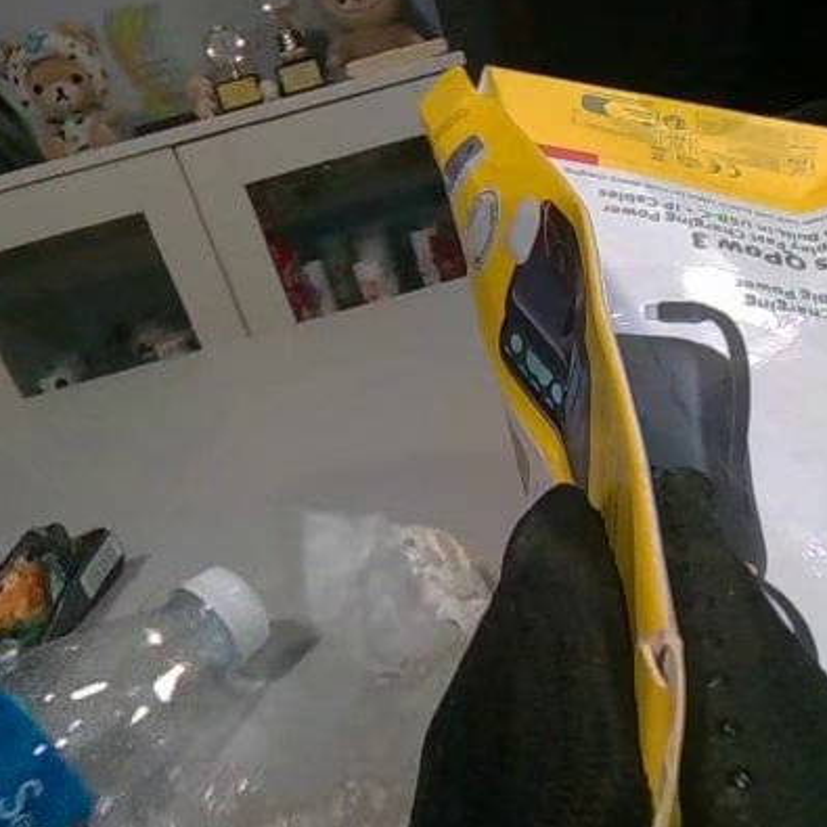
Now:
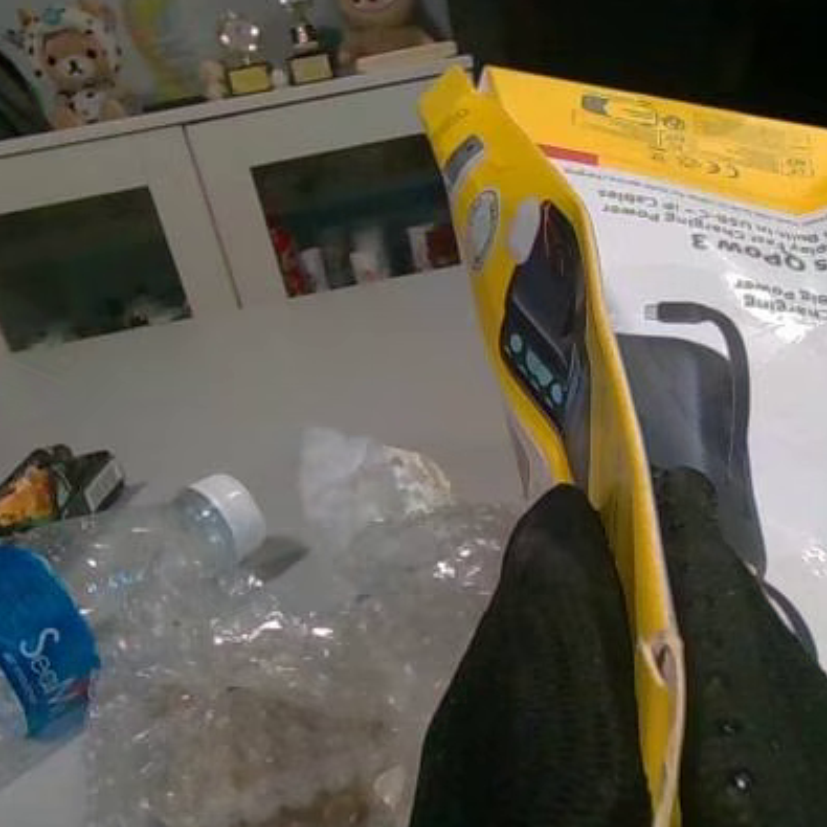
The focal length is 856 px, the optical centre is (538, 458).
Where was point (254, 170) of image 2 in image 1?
[249, 187]
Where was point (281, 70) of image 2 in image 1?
[270, 80]
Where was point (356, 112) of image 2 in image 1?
[349, 118]
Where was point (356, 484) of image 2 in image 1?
[367, 577]
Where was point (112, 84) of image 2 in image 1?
[100, 108]
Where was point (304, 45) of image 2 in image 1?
[291, 52]
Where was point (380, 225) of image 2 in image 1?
[382, 230]
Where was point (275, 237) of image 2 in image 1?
[276, 254]
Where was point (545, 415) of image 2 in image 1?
on the gripper
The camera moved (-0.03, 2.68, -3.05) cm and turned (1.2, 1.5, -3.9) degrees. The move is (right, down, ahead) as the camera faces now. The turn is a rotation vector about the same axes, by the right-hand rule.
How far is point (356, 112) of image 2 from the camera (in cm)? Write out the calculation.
In image 1: (349, 118)
Lens distortion: small
With the camera's turn undone = (349, 118) rotated by (-1.2, -1.5, 3.9) degrees = (350, 124)
Disparity in y = 124 − 112 = 12 px
Pixels from centre = 124 − 458 = -334 px
Depth = (focal length × move down − pixels from centre × move ahead) ÷ disparity = (856 × 2.68 − (-334) × (-3.05)) ÷ 12 = (2294.08 − 1018.7) ÷ 12 = 1275.38 ÷ 12 = 106.3 cm
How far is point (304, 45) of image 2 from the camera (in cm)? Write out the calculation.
In image 1: (291, 52)
Lens distortion: small
With the camera's turn undone = (291, 52) rotated by (-1.2, -1.5, 3.9) degrees = (297, 54)
Disparity in y = 54 − 45 = 9 px, too small to triangulate
Estimated depth ≈ 127.4 cm
